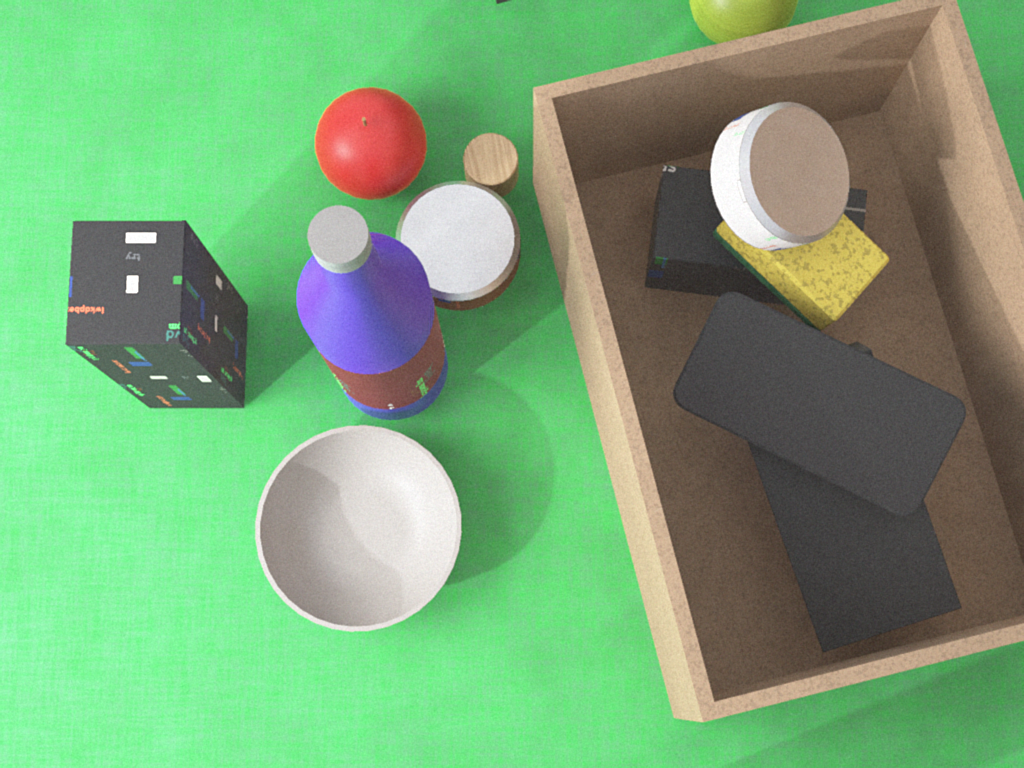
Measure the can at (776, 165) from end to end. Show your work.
Real size ~ 8.3 cm
Edge pixels: (759, 109), (800, 244)
Size in pixels = sqrt((800 - 759)**2 + (244 - 109)**2) = 141 px
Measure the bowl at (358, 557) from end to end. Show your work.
Real size ~ 13.3 cm
Edge pixels: (358, 426), (358, 630)
Size in pixels = 630 - 426 = 204 px
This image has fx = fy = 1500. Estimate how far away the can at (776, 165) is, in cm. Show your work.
Depth = focal length * real size / size in pixels = 1500 * 8.3 / 141 = 88.3 cm
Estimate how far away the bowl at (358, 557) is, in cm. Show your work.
Depth = focal length * real size / size in pixels = 1500 * 13.3 / 204 = 97.8 cm
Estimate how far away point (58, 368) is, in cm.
103.9
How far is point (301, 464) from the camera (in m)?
0.997
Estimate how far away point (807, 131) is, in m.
0.893
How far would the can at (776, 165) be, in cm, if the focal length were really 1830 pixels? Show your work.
Depth = focal length * real size / size in pixels = 1830 * 8.3 / 141 = 107.7 cm
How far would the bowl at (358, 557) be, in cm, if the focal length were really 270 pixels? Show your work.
Depth = focal length * real size / size in pixels = 270 * 13.3 / 204 = 17.6 cm
